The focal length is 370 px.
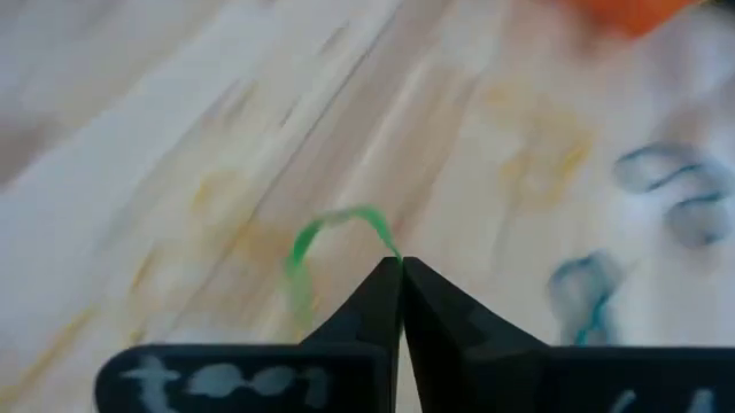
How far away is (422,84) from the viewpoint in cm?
25.3

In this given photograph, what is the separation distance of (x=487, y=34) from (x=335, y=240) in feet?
0.731

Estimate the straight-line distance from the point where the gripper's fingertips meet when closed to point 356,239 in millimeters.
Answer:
79

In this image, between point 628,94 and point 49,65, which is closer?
point 49,65

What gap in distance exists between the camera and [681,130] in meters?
0.287

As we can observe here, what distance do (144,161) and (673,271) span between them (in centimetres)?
30.0

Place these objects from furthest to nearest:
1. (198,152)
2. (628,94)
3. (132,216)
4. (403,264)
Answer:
(628,94), (198,152), (132,216), (403,264)

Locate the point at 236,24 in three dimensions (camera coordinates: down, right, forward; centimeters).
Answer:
(-12.3, -8.9, 24.5)

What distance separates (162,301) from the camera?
0.155m

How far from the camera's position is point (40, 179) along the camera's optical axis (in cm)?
16.9

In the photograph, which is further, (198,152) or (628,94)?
(628,94)

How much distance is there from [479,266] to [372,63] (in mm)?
153

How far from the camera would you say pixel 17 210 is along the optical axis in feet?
0.527

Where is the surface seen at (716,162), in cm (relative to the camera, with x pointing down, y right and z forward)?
(-3.6, 26.0, 27.6)

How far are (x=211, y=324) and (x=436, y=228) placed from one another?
0.117 m

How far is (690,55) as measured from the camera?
1.145ft

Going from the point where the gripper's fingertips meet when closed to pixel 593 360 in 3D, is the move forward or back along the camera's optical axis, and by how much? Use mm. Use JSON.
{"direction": "back", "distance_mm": 74}

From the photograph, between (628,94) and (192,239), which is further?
(628,94)

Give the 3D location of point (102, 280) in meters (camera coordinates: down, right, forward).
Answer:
(0.029, -0.112, 0.154)

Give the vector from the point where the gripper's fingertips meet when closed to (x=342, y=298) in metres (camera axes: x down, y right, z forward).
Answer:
(0.022, -0.023, 0.061)

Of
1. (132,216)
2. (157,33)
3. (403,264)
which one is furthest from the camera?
(157,33)

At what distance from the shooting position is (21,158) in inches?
6.77

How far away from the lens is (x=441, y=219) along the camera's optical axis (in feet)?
0.665

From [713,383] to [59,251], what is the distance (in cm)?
20.4

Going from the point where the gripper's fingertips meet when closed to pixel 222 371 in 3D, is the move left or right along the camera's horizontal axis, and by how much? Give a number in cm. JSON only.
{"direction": "left", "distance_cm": 2.4}

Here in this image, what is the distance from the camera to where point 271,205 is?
186mm

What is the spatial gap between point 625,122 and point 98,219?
0.342m
